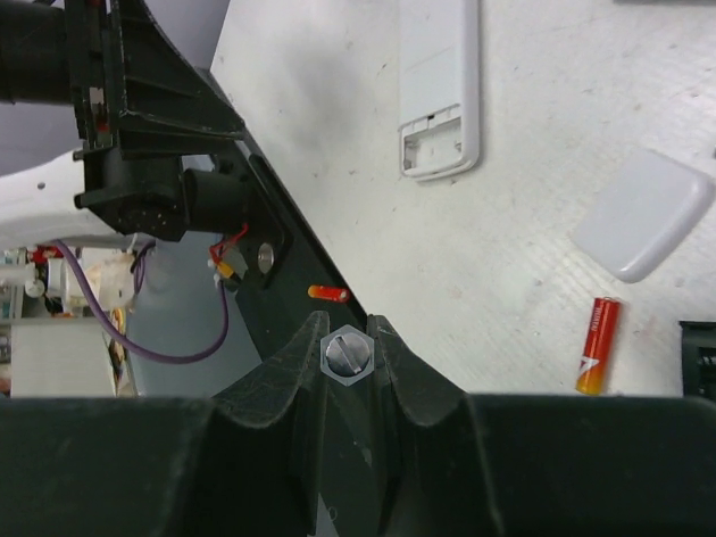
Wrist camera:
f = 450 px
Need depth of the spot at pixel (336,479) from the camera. 34.1cm
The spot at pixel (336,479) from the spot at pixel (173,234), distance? 26.0cm
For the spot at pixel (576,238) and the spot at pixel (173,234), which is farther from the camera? the spot at pixel (173,234)
